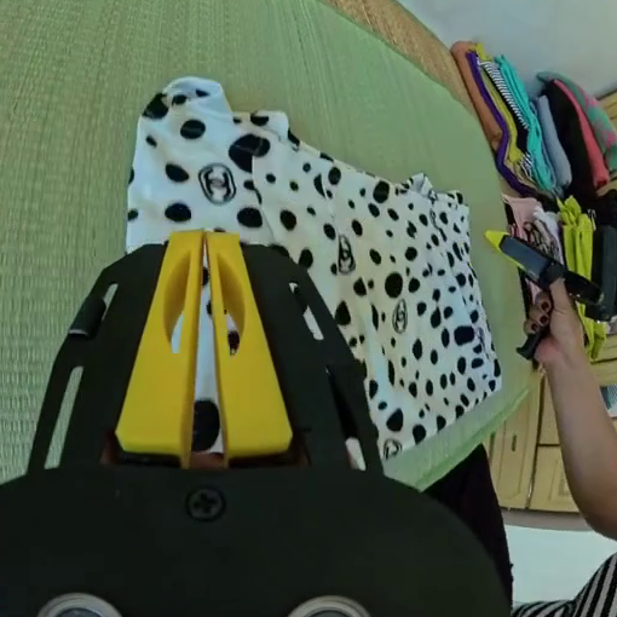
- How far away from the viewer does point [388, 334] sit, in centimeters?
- 59.0 cm
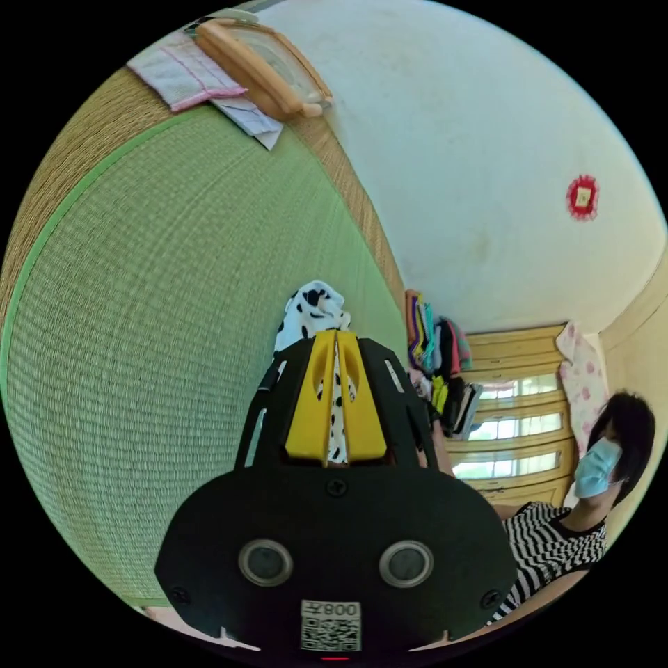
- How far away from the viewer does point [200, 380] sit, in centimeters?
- 21.5 cm
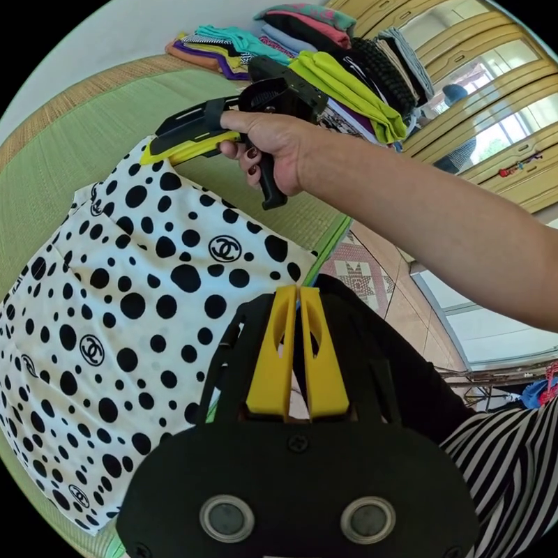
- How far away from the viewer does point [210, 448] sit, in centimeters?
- 4.2 cm
